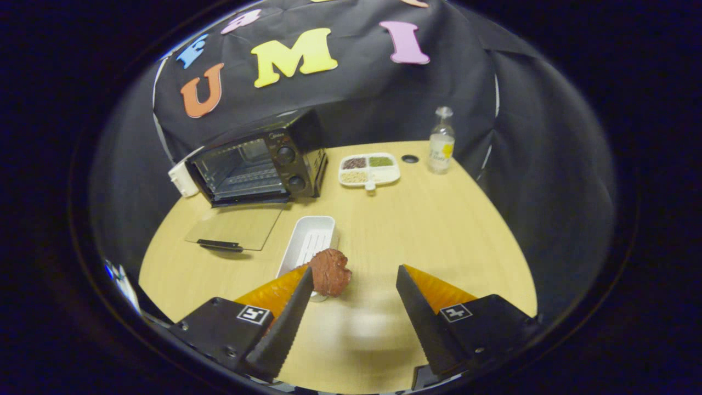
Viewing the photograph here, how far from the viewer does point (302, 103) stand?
56.3 centimetres

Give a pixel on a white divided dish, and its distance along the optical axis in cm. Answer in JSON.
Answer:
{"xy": [369, 169], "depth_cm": 45.9}

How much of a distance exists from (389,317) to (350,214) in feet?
0.79

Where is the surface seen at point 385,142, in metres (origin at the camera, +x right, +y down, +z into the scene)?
(0.124, -0.277, 0.691)

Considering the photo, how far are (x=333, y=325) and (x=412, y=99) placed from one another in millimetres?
794

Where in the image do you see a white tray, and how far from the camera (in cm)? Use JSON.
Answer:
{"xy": [307, 244], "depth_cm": 29.5}

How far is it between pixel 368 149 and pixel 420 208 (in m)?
0.34

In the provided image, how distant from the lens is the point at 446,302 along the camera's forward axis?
0.251 feet

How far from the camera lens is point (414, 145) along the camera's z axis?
0.59 m

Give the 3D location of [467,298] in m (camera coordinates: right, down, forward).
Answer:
(0.069, 0.069, 0.075)

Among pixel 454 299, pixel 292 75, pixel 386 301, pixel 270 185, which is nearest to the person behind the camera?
pixel 454 299

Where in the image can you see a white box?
(184, 176)

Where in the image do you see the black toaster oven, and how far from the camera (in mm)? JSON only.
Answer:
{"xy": [262, 164], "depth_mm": 501}

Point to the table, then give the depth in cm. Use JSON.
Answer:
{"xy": [449, 230], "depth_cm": 29.1}

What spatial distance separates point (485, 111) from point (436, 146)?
545 mm

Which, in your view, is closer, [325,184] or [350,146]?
[325,184]

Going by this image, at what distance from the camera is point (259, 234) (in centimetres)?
33.7

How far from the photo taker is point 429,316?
0.07 meters

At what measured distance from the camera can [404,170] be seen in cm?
46.4

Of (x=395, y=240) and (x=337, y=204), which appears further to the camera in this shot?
(x=337, y=204)

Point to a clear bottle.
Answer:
(441, 141)

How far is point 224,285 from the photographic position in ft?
0.75

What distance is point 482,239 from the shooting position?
25.9cm
